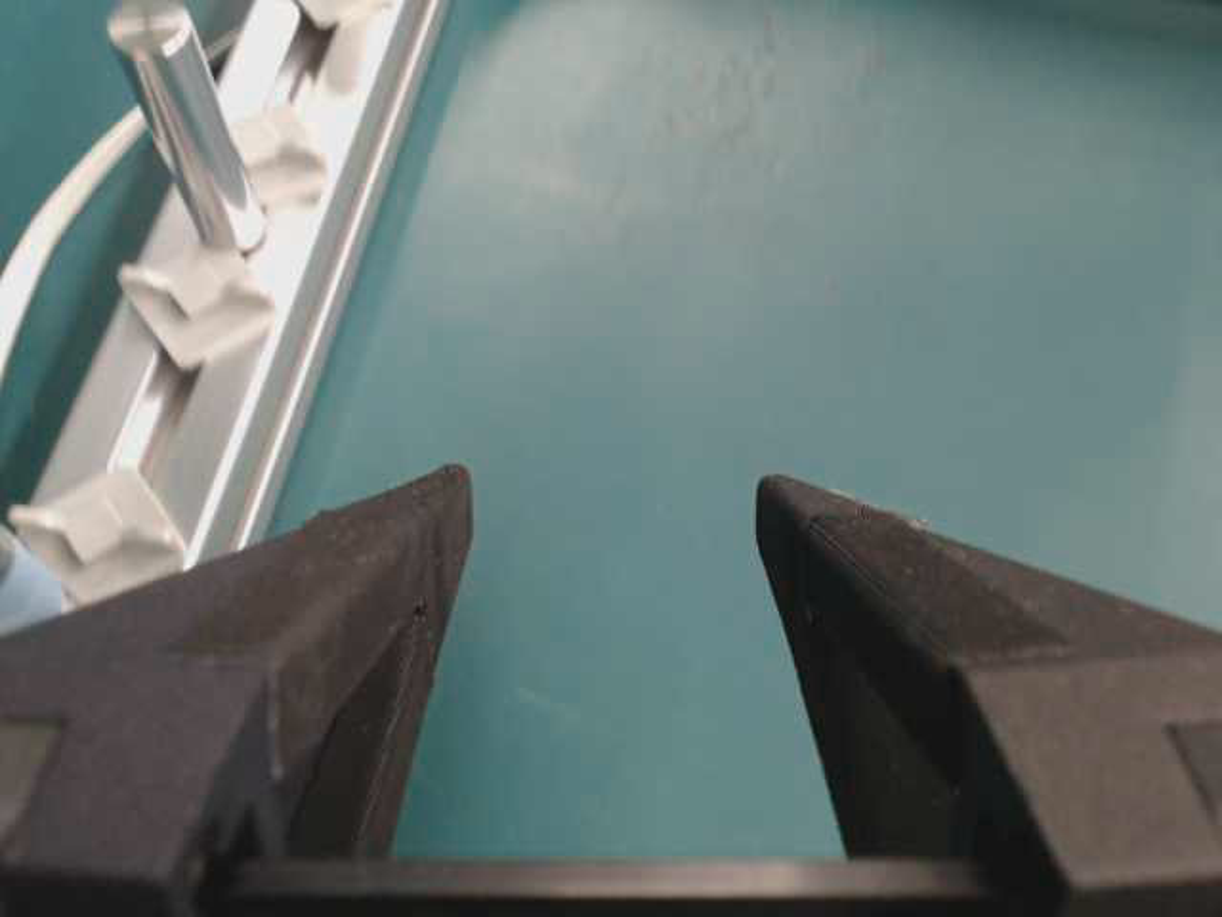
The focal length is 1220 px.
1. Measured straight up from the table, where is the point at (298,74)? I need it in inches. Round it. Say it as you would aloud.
one inch
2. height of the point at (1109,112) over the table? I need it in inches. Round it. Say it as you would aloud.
zero inches
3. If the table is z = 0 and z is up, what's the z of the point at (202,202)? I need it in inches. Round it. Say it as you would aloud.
two inches
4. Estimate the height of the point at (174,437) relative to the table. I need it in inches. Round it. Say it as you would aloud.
one inch
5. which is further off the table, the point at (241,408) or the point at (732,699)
the point at (241,408)
